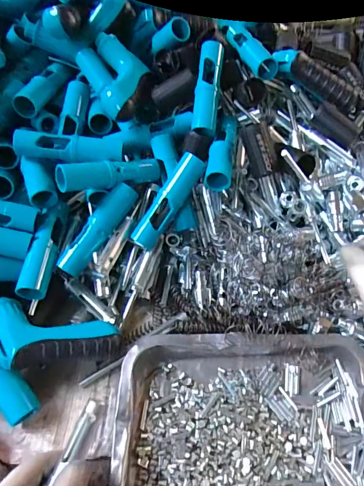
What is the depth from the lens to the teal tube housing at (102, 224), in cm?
45.0
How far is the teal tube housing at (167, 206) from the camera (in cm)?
45.4
